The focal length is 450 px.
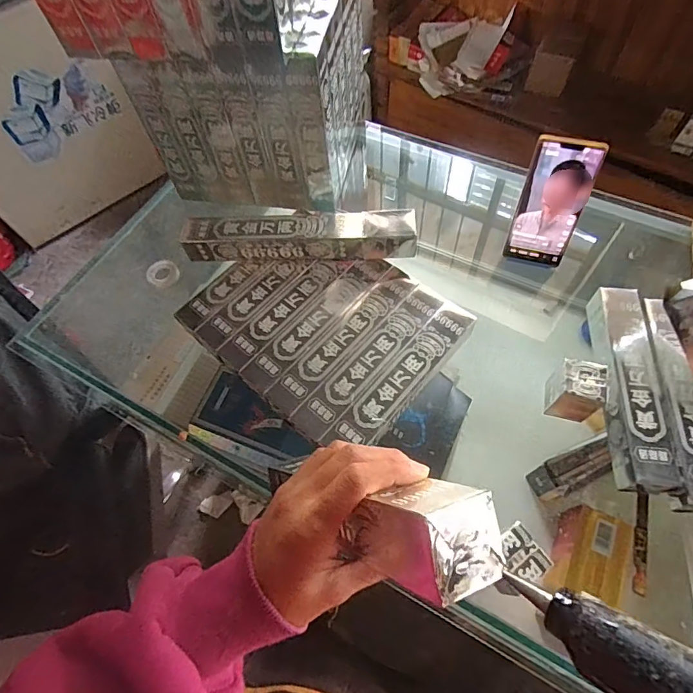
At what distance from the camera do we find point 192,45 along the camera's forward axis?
47.2 cm

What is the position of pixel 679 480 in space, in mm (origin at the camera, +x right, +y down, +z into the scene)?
(319, 129, 428)

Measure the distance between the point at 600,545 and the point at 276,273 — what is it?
0.539 meters

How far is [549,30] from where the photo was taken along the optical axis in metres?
1.367

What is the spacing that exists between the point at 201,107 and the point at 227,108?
3.1cm

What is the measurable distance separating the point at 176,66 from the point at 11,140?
1251mm

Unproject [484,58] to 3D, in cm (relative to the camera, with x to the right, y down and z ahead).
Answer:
(41.1, -85.7, 133.2)

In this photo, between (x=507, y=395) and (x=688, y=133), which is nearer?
(x=507, y=395)

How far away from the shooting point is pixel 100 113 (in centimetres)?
148.8

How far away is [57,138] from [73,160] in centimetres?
8.5

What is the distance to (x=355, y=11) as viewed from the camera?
59.2 centimetres

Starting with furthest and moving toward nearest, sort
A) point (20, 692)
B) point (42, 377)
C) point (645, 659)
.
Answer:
point (42, 377), point (20, 692), point (645, 659)

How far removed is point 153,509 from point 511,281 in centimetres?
79.8

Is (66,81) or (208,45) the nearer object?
(208,45)

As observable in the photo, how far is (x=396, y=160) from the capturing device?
91.80 inches

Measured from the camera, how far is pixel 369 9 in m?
1.389

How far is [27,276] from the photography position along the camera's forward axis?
157.3 cm

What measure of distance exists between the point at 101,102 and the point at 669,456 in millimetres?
1775

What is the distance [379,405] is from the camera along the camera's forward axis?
478mm

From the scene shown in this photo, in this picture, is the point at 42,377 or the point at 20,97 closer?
the point at 42,377

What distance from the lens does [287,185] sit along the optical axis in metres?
0.626

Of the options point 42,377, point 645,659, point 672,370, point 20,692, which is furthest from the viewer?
point 42,377

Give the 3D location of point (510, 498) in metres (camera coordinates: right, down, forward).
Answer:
(0.256, 0.237, 0.697)
